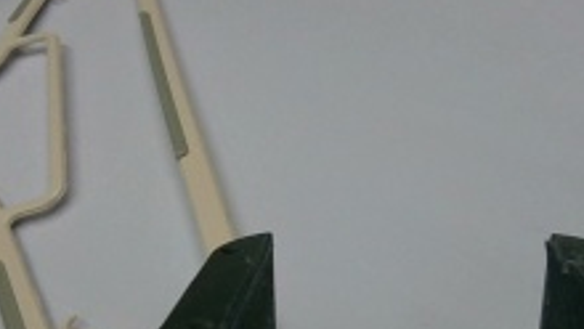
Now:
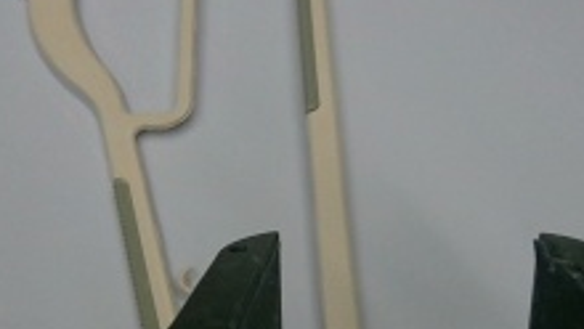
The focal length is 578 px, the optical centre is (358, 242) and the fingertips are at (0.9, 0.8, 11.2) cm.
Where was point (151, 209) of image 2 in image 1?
[29, 280]
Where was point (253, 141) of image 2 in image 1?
[131, 202]
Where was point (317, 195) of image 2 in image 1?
[200, 226]
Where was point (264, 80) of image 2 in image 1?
[135, 154]
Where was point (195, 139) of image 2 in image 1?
[72, 216]
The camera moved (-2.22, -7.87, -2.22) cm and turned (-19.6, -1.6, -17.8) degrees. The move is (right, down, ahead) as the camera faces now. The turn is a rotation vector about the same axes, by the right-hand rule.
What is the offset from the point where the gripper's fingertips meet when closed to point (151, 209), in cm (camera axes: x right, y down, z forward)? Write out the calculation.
Match in image 1: (29, 280)
Lens distortion: small
Corrected for the turn = (29, 280) rotated by (19.6, 1.6, 17.8) degrees = (64, -26)
Disparity in y = -26 − 209 = -235 px
Pixels from centre = -26 − 242 = -268 px
Depth = (focal length × move down − pixels from centre × move ahead) / disparity = (578 × (-7.87) − (-268) × (-2.22)) / (-235) = (-4548.86 − 594.96) / (-235) = -5143.82 / (-235) = 21.9 cm
Right of the camera = (x − centre x) × depth / focal length = (151 − 358) × 21.9 / 578 = -7.8 cm
Down from the camera = (y − centre y) × depth / focal length = (209 − 242) × 21.9 / 578 = -1.3 cm
From the fingertips = (right, down, depth) − fingertips = (-7.8, -1.3, 21.9) − (0.9, 0.8, 11.2) = (-8.7, -2.1, 10.7) cm
Between the fingers? no
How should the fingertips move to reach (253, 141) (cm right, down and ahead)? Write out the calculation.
Match in image 1: (131, 202)
Lens distortion: small
Corrected for the turn = (131, 202) rotated by (19.6, 1.6, 17.8) degrees = (184, -80)
Disparity in y = -80 − 141 = -221 px
Pixels from centre = -80 − 242 = -322 px
Depth = (focal length × move down − pixels from centre × move ahead) / disparity = (578 × (-7.87) − (-322) × (-2.22)) / (-221) = (-4548.86 − 714.84) / (-221) = -5263.7 / (-221) = 23.8 cm
Right of the camera = (x − centre x) × depth / focal length = (253 − 358) × 23.8 / 578 = -4.3 cm
Down from the camera = (y − centre y) × depth / focal length = (141 − 242) × 23.8 / 578 = -4.2 cm
From the fingertips = (right, down, depth) − fingertips = (-4.3, -4.2, 23.8) − (0.9, 0.8, 11.2) = (-5.2, -5.0, 12.6) cm
Between the fingers? no
